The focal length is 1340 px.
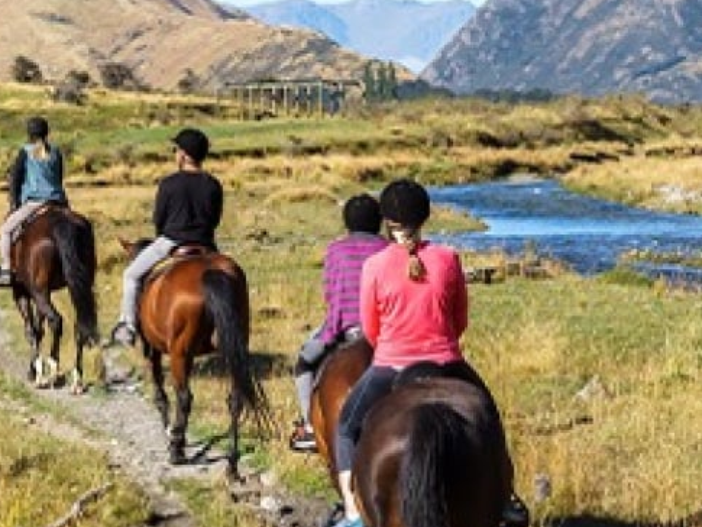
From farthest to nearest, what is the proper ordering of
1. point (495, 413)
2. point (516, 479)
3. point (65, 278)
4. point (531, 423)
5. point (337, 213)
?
point (337, 213) → point (65, 278) → point (531, 423) → point (516, 479) → point (495, 413)

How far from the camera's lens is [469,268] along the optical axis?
31.2m

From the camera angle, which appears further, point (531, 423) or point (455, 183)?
point (455, 183)

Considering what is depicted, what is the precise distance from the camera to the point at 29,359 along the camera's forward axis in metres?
21.6

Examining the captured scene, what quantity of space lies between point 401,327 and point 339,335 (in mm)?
2077

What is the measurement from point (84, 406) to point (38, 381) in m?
1.57

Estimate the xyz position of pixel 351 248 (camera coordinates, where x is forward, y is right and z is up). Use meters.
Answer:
(10.35, 0.00, 0.11)

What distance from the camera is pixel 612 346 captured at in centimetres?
2135

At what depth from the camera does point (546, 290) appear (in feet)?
92.7

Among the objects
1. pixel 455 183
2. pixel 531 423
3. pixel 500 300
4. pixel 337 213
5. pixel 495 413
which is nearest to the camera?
pixel 495 413

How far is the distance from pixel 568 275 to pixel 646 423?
672 inches

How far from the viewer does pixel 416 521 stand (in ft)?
23.8

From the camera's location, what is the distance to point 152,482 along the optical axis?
46.4ft

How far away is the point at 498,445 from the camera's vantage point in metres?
7.76

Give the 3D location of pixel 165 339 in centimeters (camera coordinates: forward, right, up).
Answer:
(1509, -209, -86)

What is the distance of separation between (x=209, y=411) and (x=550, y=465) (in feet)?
19.9

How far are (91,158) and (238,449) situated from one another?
5730cm

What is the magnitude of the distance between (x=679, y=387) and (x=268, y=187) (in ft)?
140

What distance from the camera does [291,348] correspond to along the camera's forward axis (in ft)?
71.5

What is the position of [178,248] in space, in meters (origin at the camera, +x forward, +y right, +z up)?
(15.39, -1.98, 0.17)

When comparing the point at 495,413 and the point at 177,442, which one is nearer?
the point at 495,413

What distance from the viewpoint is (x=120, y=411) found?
58.8 ft
